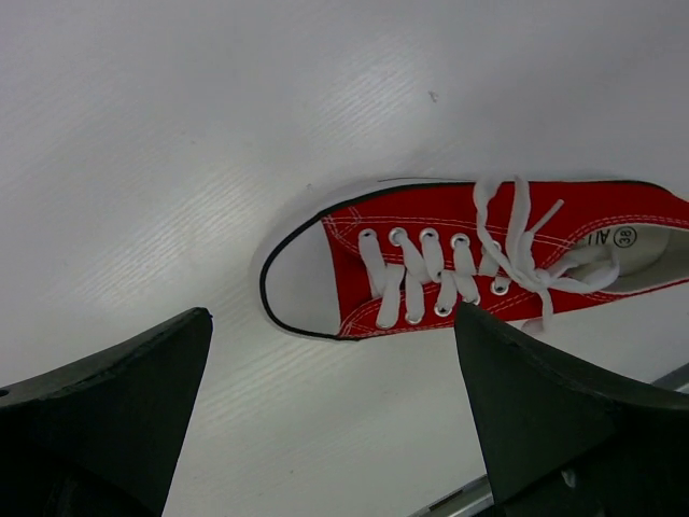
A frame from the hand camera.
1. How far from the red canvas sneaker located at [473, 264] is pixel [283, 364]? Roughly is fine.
roughly 6in
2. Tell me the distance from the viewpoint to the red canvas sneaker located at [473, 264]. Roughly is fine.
roughly 9in
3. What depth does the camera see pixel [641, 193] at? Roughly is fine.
roughly 9in
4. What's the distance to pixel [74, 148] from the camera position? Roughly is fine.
roughly 10in
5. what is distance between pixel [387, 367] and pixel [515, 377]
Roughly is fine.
roughly 8in
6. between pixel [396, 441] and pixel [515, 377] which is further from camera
pixel [396, 441]
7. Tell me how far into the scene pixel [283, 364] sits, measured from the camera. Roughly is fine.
roughly 11in
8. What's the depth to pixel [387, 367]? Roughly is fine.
roughly 11in
